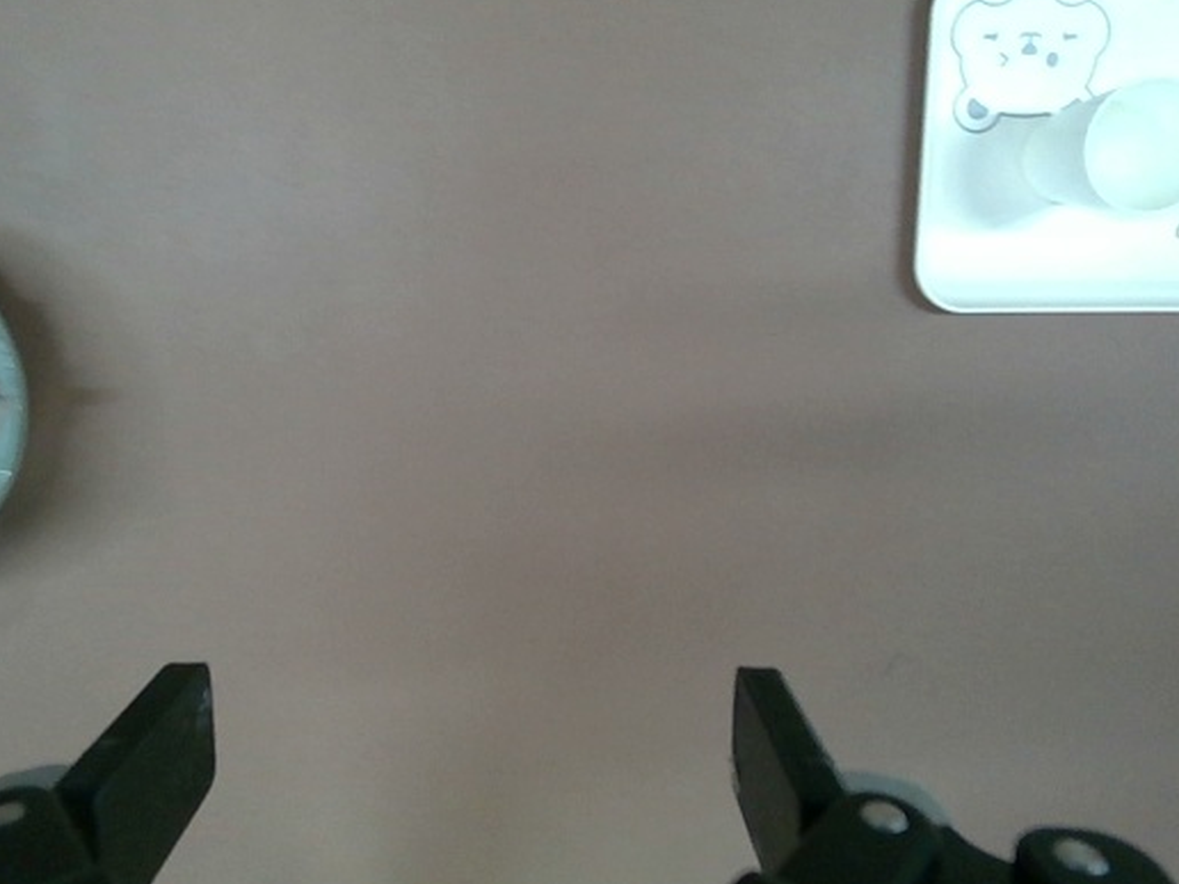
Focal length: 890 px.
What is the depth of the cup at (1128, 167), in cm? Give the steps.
True size ≈ 7.1 cm
Edge pixels: (1103, 96), (1145, 212)
Size in pixels = √((1145 − 1103)² + (212 − 96)²) = 123 px
Distance from the camera = focal length × true size / size in pixels = 890 × 7.1 / 123 = 51.4 cm
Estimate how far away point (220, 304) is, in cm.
58.6
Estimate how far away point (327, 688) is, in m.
0.632
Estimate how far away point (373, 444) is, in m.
0.603
